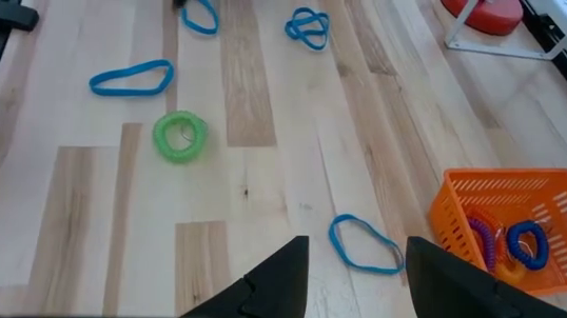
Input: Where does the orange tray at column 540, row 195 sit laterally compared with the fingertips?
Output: Should be 0.210 meters to the right.
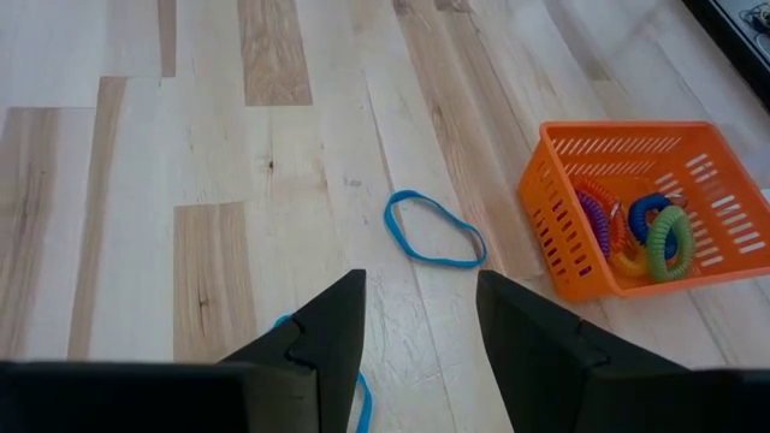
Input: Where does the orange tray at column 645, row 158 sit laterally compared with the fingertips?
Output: Should be 0.185 meters to the right.
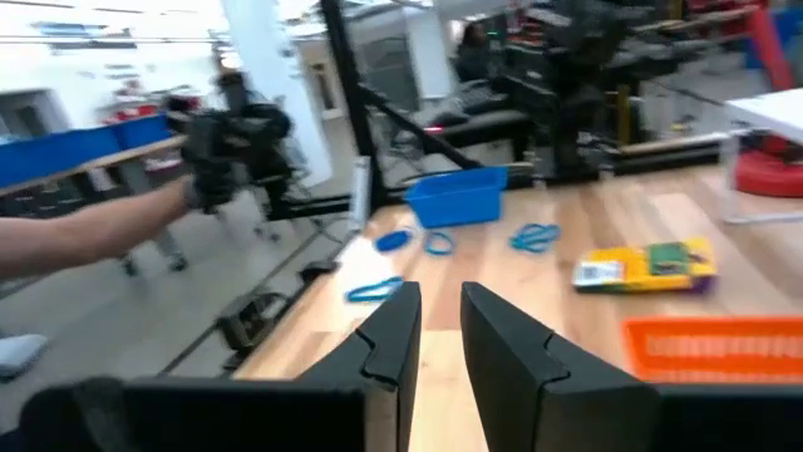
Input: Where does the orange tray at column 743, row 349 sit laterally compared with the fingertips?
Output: Should be 0.202 meters to the right.
